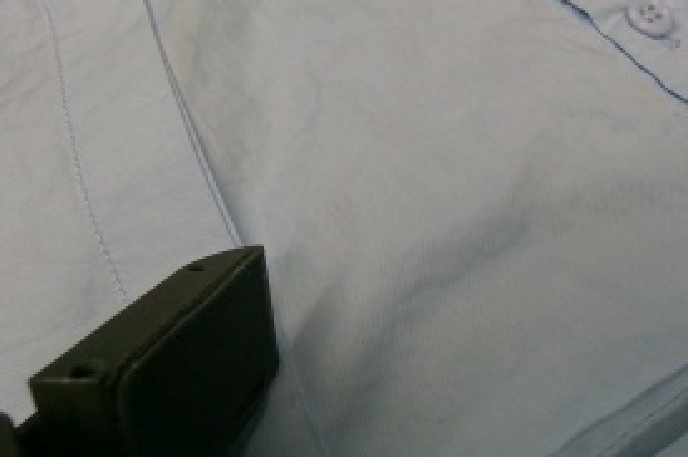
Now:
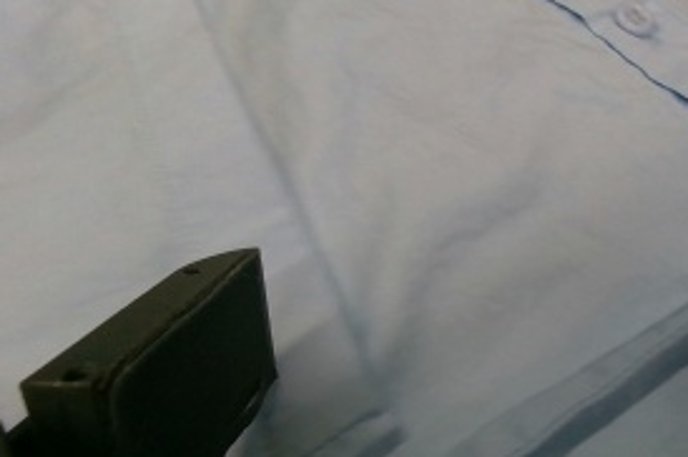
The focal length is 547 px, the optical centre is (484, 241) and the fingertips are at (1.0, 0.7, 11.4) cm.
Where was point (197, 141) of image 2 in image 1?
[131, 161]
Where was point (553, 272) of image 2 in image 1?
[537, 328]
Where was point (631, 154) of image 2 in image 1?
[638, 182]
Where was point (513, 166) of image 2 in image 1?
[497, 197]
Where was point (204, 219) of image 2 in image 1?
[134, 255]
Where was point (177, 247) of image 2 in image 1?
[102, 287]
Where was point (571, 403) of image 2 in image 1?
out of view
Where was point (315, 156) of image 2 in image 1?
[268, 183]
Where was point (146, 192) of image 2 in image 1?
[72, 221]
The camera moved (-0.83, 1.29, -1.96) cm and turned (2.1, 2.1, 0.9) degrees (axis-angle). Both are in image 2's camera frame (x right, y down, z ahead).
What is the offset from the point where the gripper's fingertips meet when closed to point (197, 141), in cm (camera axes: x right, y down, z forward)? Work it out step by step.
Same point in image 1: (131, 161)
Lens distortion: small
Corrected for the turn = (131, 161) rotated by (-2.1, -2.1, -0.9) degrees = (103, 185)
Shift in x = 103 − 197 = -94 px
Pixels from centre = 103 − 484 = -381 px
Depth = (focal length × move right − pixels from centre × move ahead) / shift = (547 × (-0.83) − (-381) × (-1.96)) / (-94) = (-454.01 − 746.76) / (-94) = -1200.77 / (-94) = 12.8 cm
Right of the camera = (x − centre x) × depth / focal length = (197 − 484) × 12.8 / 547 = -6.7 cm
Down from the camera = (y − centre y) × depth / focal length = (141 − 241) × 12.8 / 547 = -2.3 cm
From the fingertips = (right, down, depth) − fingertips = (-6.7, -2.3, 12.8) − (1.0, 0.7, 11.4) = (-7.7, -3.0, 1.4) cm
Between the fingers? no
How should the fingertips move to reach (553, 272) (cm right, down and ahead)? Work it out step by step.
Same point in image 1: (537, 328)
Lens distortion: small
Corrected for the turn = (537, 328) rotated by (-2.1, -2.1, -0.9) degrees = (519, 348)
Shift in y = 348 − 272 = 76 px
Pixels from centre = 348 − 241 = 107 px
Depth = (focal length × move down − pixels from centre × move ahead) / shift = (547 × 1.29 − 107 × (-1.96)) / 76 = (705.63 − (-209.72)) / 76 = 915.35 / 76 = 12.0 cm
Right of the camera = (x − centre x) × depth / focal length = (553 − 484) × 12.0 / 547 = 1.5 cm
Down from the camera = (y − centre y) × depth / focal length = (272 − 241) × 12.0 / 547 = 0.7 cm
From the fingertips = (right, down, depth) − fingertips = (1.5, 0.7, 12.0) − (1.0, 0.7, 11.4) = (0.5, 0.0, 0.6) cm
Between the fingers? maybe
